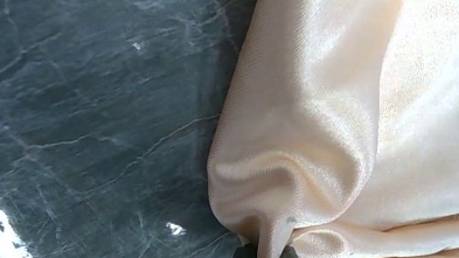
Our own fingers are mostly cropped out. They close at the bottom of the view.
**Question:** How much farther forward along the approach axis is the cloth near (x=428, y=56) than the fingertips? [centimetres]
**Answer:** 4.1 cm along the approach axis.

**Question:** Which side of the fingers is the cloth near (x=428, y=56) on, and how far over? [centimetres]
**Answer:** It comes to 4.9 cm to the right.

